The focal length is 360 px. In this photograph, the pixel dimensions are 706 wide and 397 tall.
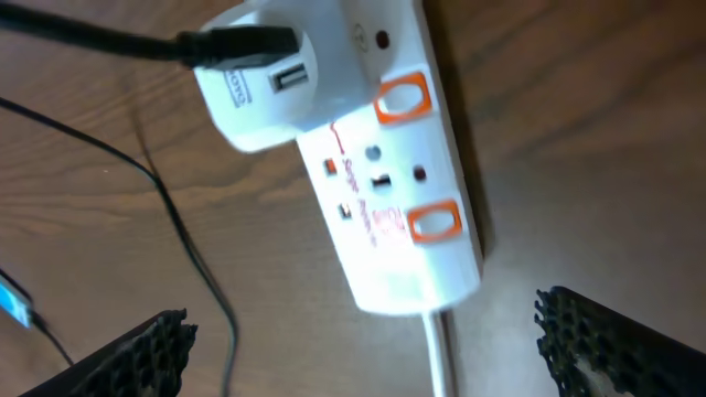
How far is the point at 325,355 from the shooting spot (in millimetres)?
255

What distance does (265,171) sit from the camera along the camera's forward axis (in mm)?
212

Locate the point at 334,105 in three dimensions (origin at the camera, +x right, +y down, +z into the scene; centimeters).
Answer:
(-0.5, -3.0, 11.6)

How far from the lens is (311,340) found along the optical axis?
255 millimetres

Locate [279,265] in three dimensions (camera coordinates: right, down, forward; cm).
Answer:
(-4.7, 4.5, 23.8)

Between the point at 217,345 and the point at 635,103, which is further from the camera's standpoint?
the point at 217,345

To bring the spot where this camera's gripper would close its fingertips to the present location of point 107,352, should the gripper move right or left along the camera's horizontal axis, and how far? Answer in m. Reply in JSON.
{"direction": "left", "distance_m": 0.049}

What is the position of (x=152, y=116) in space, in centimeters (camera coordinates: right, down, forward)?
(-12.9, -5.3, 23.3)

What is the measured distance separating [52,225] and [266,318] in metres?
0.255

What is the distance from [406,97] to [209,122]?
0.132 meters

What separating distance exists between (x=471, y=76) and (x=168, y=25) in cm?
16.8

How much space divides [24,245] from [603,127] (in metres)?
0.537

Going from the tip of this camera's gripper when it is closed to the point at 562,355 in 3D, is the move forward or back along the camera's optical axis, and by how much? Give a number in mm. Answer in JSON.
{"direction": "back", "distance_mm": 20}

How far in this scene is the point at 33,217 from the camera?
1.188ft

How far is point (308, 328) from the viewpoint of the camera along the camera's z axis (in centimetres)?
25.1

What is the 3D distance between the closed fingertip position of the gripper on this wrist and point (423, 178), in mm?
74

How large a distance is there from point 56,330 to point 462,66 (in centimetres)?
57.7

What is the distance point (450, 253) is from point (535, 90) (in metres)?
0.074

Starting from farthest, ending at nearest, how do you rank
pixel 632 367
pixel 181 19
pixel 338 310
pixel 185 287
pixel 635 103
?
pixel 185 287 > pixel 338 310 > pixel 181 19 > pixel 635 103 > pixel 632 367

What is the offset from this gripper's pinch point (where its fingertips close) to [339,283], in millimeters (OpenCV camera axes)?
(-6, 19, 128)

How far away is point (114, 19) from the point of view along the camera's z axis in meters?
0.214

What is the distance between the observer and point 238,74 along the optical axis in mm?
123

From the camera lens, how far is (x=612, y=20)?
0.122 meters

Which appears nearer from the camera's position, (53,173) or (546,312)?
(546,312)

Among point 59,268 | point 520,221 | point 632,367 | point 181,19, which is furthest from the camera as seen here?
point 59,268

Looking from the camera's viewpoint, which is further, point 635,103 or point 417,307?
point 417,307

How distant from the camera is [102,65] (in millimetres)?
234
